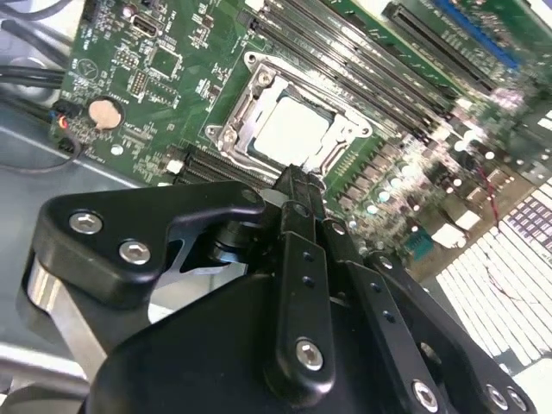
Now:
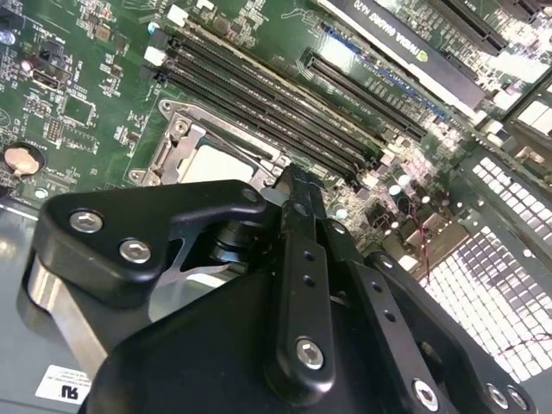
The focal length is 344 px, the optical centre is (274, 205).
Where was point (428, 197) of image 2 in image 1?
[492, 153]
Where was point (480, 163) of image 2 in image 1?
[546, 116]
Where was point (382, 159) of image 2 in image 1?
[453, 113]
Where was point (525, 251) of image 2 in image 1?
out of view
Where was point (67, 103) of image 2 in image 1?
[155, 55]
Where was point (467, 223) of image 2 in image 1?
[532, 177]
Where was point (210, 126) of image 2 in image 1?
[291, 78]
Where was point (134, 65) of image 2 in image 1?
[225, 15]
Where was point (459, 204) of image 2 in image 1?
[519, 162]
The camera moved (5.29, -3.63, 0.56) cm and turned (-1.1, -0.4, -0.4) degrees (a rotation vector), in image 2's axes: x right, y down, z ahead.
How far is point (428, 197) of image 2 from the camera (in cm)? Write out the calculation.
Same point in image 1: (492, 153)
Lens distortion: small
With the camera's turn undone = (492, 153) rotated by (1.1, 0.4, 0.4) degrees = (496, 148)
Shift in x = 496 − 428 = 68 px
Pixels from centre = 496 − 274 = 222 px
Depth = (focal length × move right − pixels from centre × move ahead) ÷ shift = (344 × 5.29 − 222 × 0.56) ÷ 68 = (1819.76 − 124.32) ÷ 68 = 1695.44 ÷ 68 = 24.9 cm
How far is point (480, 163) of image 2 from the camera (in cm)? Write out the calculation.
Same point in image 1: (546, 116)
Lens distortion: small
With the camera's turn undone = (546, 116) rotated by (1.1, 0.4, 0.4) degrees = (552, 110)
Shift in x = 552 − 480 = 72 px
Pixels from centre = 552 − 274 = 278 px
Depth = (focal length × move right − pixels from centre × move ahead) ÷ shift = (344 × 5.29 − 278 × 0.56) ÷ 72 = (1819.76 − 155.68) ÷ 72 = 1664.08 ÷ 72 = 23.1 cm
